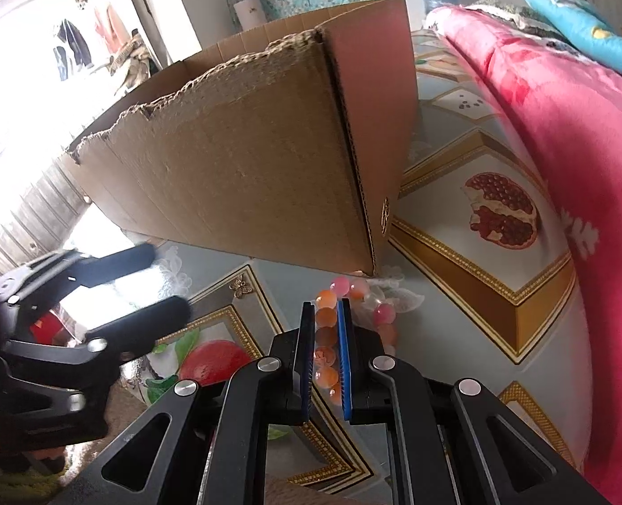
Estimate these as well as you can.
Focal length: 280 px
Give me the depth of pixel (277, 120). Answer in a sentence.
I'd say 3.0 inches.
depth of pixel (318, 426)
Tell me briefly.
About 4.0 inches from the camera.
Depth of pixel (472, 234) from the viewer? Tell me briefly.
Approximately 5.2 inches.
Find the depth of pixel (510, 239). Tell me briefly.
4.8 inches from the camera.
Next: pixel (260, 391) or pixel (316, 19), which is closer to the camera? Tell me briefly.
pixel (260, 391)
